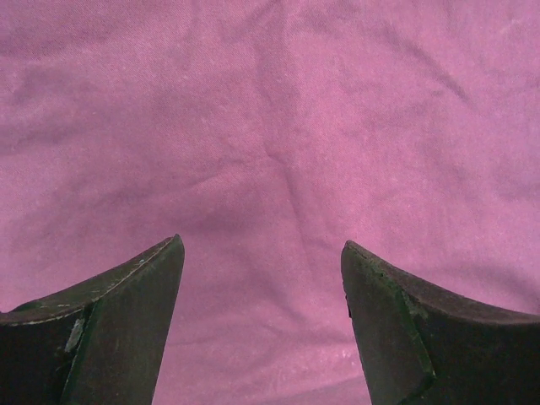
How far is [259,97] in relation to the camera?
0.181 m

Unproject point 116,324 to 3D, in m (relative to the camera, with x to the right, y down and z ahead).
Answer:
(-0.038, 0.031, 0.085)

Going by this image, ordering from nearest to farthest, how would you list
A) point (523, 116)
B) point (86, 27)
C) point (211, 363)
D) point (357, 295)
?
point (357, 295)
point (86, 27)
point (523, 116)
point (211, 363)

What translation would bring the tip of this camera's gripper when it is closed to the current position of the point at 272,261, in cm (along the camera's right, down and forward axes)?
(0.8, 1.9, 7.2)

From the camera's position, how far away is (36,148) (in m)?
0.187

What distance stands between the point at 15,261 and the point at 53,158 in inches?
3.16

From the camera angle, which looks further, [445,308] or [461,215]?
[461,215]

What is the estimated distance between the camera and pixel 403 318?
0.082 m

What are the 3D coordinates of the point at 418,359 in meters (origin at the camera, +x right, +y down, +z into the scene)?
(0.035, 0.035, 0.074)

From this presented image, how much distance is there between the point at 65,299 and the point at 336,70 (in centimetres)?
16.2

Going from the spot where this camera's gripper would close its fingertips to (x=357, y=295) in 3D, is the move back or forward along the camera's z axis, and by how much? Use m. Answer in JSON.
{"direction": "back", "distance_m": 0.027}

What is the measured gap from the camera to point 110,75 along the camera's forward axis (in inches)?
6.83

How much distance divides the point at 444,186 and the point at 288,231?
3.98 inches

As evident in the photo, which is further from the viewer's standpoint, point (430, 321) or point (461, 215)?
point (461, 215)

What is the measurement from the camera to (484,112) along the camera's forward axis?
189 mm

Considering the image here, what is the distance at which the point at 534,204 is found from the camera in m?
0.212

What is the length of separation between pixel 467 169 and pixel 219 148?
151 mm

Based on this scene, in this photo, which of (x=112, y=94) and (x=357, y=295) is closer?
(x=357, y=295)

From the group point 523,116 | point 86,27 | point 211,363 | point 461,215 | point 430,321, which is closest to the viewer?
point 430,321

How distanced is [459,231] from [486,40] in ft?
0.377

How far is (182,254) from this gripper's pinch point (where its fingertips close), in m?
0.036

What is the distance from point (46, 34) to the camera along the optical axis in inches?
6.50

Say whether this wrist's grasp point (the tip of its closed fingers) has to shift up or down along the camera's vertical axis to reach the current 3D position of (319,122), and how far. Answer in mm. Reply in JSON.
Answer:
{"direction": "up", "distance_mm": 65}

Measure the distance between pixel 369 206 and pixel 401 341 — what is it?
0.134 meters

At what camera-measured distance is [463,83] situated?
0.597ft

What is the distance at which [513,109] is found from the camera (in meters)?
0.189

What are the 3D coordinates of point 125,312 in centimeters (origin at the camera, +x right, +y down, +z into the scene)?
(-3.8, 3.0, 9.0)
